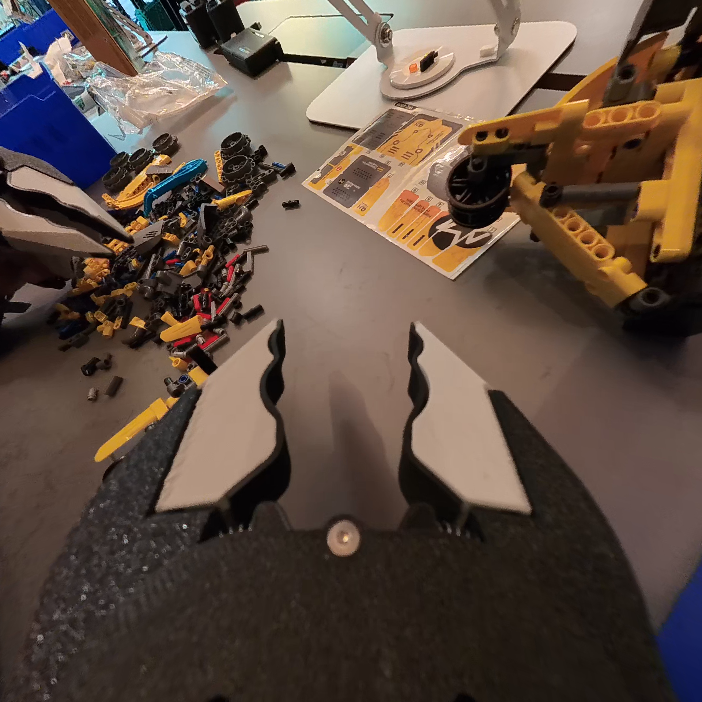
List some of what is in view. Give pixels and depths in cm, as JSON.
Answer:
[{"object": "sticker sheet", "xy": [399, 190], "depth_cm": 23.8}]

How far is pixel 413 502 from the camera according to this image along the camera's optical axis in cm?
7.8

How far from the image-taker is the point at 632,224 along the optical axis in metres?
0.137

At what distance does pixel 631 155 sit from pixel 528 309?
0.243ft

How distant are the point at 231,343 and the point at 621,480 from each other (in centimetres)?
23.5

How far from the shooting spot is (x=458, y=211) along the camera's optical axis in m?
0.156

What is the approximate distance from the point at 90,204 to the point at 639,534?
15.49 inches

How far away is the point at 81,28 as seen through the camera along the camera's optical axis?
0.614 metres

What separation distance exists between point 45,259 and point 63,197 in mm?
53

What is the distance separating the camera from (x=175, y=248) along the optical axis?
306mm

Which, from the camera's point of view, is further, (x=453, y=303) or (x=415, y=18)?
(x=415, y=18)

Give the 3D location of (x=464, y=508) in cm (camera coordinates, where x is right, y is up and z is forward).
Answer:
(2.4, -3.4, 6.3)

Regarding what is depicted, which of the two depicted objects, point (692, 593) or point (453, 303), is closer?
point (692, 593)

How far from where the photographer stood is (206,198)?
0.320 meters

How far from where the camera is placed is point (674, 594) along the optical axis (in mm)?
104

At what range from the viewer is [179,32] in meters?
0.883

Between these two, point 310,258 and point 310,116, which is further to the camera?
point 310,116

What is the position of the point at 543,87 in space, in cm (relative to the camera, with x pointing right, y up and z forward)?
(15.6, 21.4, 23.9)
